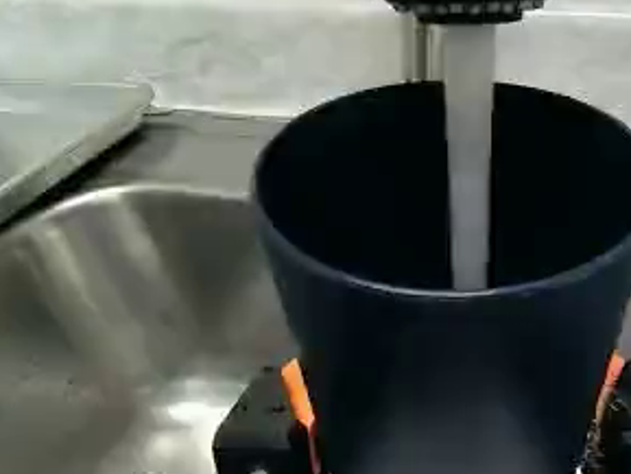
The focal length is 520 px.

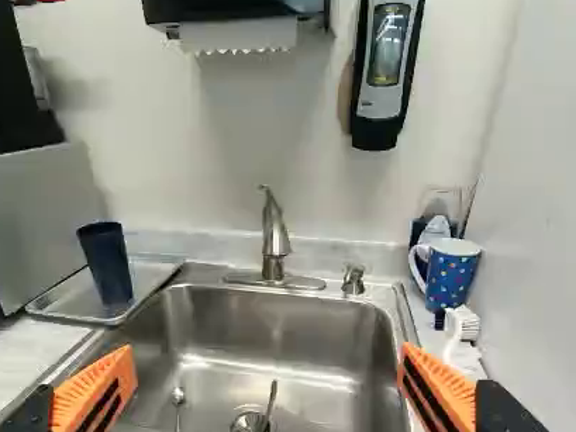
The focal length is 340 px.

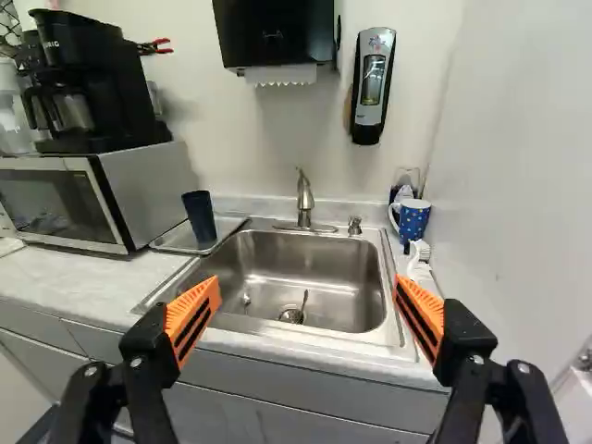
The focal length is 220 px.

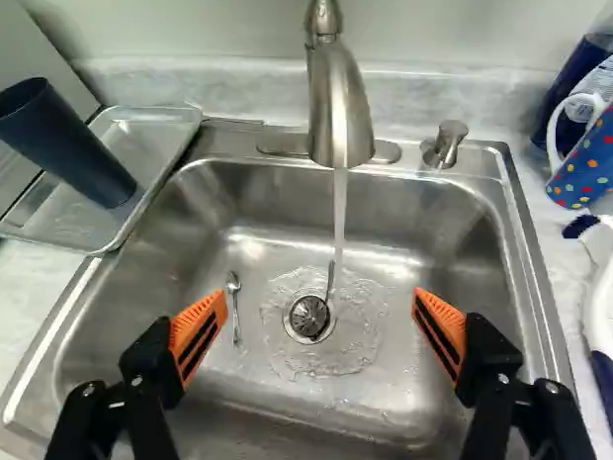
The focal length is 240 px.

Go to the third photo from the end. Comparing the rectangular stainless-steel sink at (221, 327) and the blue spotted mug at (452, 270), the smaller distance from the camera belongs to the blue spotted mug.
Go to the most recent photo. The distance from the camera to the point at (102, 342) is 33.0 cm.
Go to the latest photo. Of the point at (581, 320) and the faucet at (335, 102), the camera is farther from the point at (581, 320).
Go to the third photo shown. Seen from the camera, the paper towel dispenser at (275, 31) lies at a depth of 50.9 cm.
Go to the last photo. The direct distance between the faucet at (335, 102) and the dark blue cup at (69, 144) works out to 35.4 cm.
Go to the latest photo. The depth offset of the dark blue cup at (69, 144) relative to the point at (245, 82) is -13.6 cm.
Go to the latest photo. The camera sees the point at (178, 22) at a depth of 41.5 cm.
